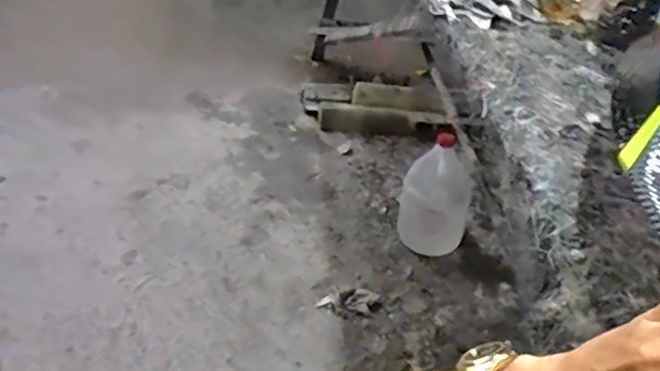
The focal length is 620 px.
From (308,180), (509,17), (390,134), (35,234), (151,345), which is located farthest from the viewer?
(390,134)

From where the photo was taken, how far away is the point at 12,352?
130.8 cm

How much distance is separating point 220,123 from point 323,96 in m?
0.396

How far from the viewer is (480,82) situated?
0.782 m

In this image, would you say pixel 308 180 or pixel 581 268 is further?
pixel 308 180

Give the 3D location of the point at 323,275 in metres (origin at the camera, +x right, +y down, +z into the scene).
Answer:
(-0.015, 0.222, 1.534)

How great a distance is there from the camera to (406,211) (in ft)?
5.342

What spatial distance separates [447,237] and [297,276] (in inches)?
15.57

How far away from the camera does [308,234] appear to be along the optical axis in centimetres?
167.7

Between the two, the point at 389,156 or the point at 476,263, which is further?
the point at 389,156

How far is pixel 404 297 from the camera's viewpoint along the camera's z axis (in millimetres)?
1495

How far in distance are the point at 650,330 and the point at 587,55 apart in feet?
2.346

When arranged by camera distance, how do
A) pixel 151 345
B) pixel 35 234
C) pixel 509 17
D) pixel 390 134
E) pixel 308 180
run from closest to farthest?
pixel 509 17
pixel 151 345
pixel 35 234
pixel 308 180
pixel 390 134

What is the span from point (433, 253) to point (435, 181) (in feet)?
0.648

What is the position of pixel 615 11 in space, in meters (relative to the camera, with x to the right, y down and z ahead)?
(0.431, -0.263, 0.938)

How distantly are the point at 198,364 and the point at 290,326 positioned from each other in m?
0.221

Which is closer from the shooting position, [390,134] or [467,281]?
[467,281]

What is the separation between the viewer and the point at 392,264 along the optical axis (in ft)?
5.273

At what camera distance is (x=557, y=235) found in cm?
53.7

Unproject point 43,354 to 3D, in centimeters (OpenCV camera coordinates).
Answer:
(-60.7, 35.9, 131.6)

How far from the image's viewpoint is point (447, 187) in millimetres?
1542

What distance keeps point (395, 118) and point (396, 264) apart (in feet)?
2.254

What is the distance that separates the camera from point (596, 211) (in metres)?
0.546
